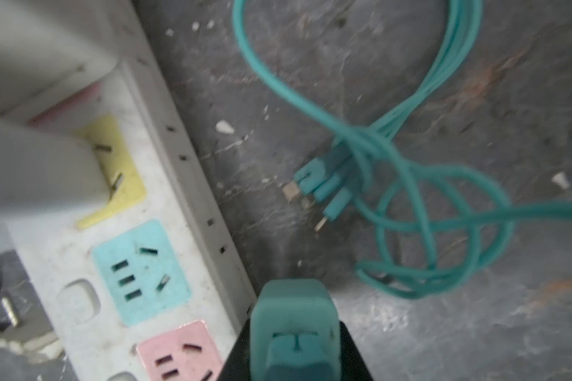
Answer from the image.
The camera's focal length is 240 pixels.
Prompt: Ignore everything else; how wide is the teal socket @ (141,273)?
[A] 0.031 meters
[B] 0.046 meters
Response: A

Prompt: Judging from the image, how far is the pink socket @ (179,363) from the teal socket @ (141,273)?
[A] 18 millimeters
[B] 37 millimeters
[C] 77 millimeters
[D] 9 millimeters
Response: B

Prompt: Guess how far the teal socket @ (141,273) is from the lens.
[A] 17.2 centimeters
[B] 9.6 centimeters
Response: B

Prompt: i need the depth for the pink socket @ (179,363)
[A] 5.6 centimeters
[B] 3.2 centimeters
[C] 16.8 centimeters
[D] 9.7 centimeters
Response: D

